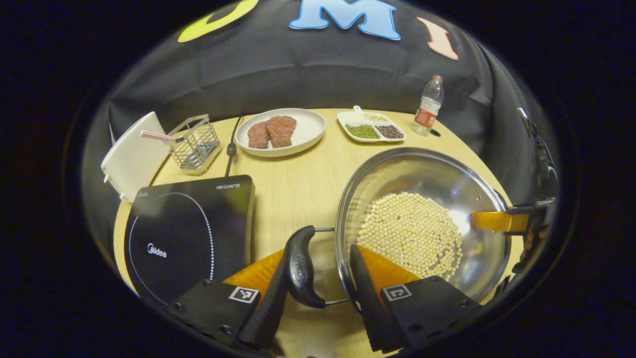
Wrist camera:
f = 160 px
pixel [425, 217] observed depth = 19.7 cm
depth of the pot at [422, 223] = 18.9 cm
pixel [379, 167] camera range = 18.6 cm
